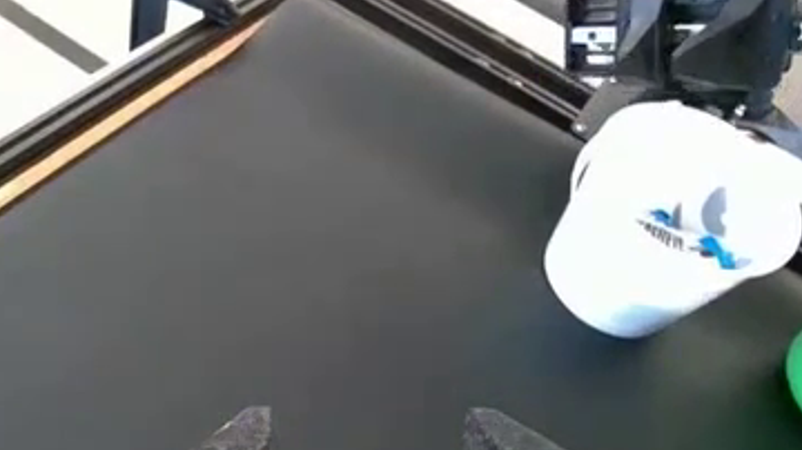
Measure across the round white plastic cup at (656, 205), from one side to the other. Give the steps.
True size ≈ 14.8 cm
Edge pixels: (613, 120), (706, 302)
Size in the image = √((706 − 613)² + (302 − 120)²) = 204 px
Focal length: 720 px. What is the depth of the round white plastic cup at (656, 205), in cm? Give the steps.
Distance = focal length × true size / size in the image = 720 × 14.8 / 204 = 52.2 cm
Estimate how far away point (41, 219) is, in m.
0.498
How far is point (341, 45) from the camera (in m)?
0.690
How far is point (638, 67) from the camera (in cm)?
42.4
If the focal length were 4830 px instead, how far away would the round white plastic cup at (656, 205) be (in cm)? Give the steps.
Distance = focal length × true size / size in the image = 4830 × 14.8 / 204 = 350.4 cm
